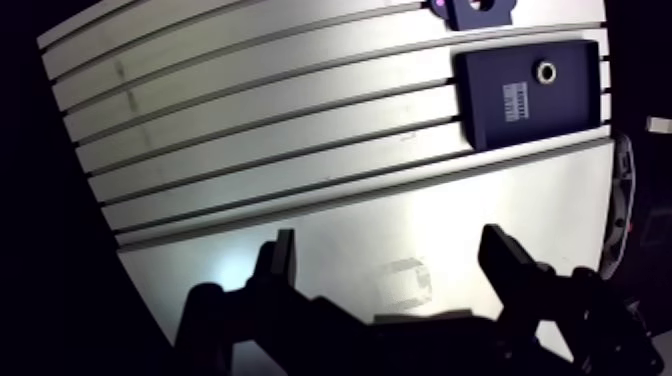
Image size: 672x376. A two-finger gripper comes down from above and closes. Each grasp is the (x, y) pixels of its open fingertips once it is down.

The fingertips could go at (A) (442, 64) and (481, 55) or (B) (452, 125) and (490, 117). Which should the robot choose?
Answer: B

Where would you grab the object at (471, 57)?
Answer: [[528, 36], [531, 57]]

